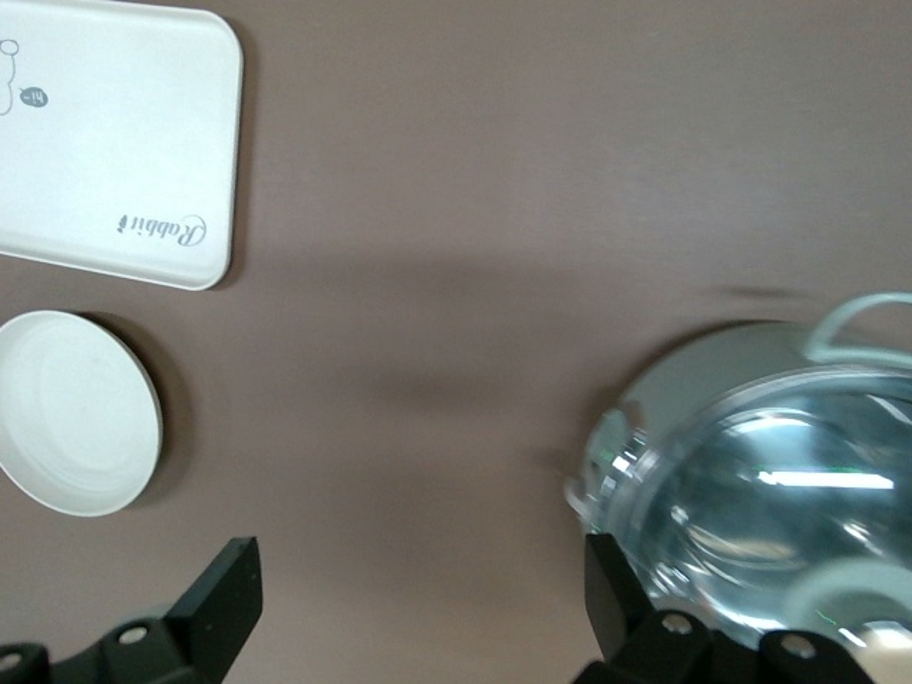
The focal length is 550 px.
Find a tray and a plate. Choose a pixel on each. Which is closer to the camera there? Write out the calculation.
Tray: pixel (114, 136), depth ≈ 46.9 cm
Plate: pixel (76, 413), depth ≈ 53.7 cm
Comparison: 46.9 < 53.7
Closer to the camera: tray
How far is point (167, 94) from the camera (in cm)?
45.2
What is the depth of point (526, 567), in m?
0.47
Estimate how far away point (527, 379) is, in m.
0.44
